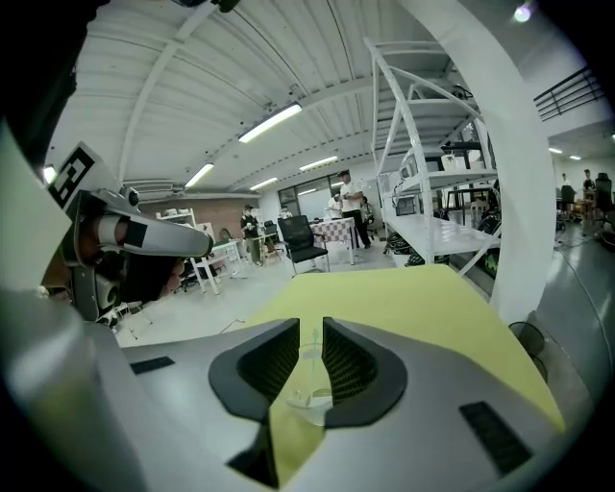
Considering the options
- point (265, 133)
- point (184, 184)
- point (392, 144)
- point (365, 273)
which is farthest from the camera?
point (184, 184)

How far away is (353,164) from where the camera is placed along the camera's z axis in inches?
183.20

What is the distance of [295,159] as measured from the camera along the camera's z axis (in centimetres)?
394.5

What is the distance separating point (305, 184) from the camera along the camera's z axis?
181.13 inches

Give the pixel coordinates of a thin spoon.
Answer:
[314,334]

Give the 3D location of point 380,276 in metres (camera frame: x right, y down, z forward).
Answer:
(0.264, 0.111, 0.496)

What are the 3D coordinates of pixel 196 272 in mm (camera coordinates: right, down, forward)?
(-2086, 494, 2300)

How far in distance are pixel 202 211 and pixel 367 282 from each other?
5.550m

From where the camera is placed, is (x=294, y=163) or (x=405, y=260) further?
(x=294, y=163)

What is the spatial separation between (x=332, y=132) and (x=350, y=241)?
9.241 feet

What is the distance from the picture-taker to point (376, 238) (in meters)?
3.726

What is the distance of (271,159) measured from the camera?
151.64 inches

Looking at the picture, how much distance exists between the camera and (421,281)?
39.1 cm

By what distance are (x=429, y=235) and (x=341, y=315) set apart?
0.618 meters

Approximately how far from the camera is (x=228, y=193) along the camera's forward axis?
471.8 cm

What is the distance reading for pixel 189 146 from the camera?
2.034m

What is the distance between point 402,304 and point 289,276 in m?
2.324

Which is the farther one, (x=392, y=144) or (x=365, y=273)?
(x=392, y=144)
